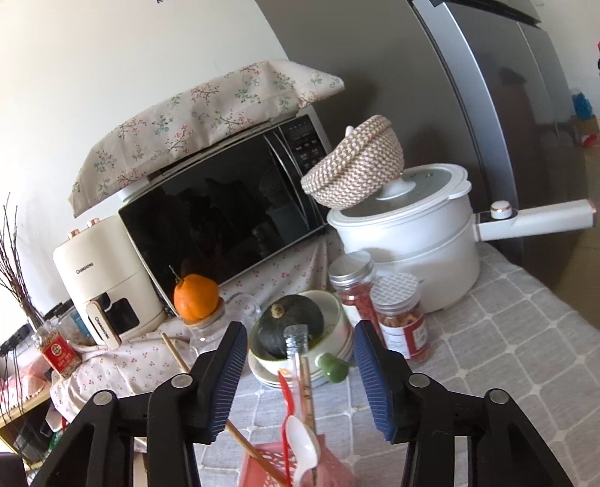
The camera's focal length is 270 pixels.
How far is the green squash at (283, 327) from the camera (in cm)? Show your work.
Physical size ≈ 9.9 cm
Opposite edges: (259, 342), (318, 306)
Size in pixels = √((318 − 259)² + (342 − 306)²) = 69 px
Distance = focal length × physical size ÷ size in pixels = 270 × 9.9 ÷ 69 = 38.7 cm
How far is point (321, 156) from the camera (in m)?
0.582
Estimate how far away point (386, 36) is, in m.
0.433
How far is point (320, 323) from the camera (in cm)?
37.6
